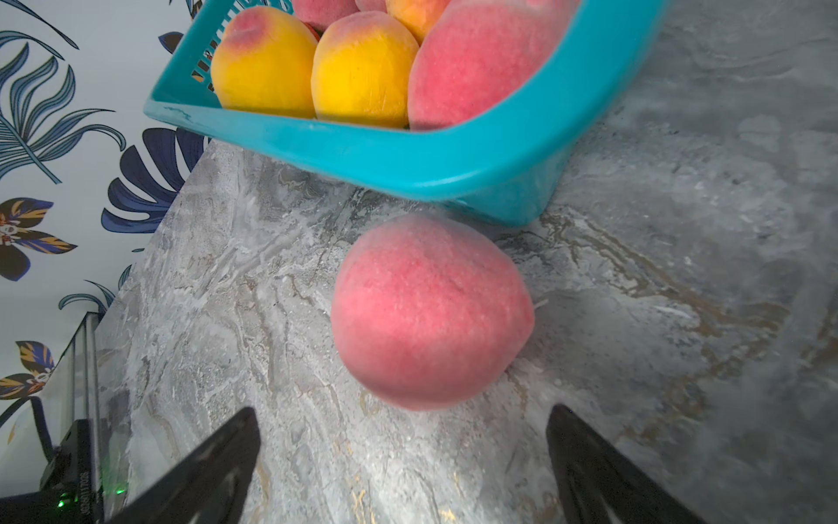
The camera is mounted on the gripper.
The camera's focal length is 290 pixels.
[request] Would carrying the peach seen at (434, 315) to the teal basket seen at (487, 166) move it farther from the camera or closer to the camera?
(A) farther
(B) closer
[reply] (B)
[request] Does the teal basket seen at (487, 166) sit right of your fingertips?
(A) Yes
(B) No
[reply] (A)
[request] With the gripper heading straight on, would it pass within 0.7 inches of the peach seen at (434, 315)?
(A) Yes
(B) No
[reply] (B)
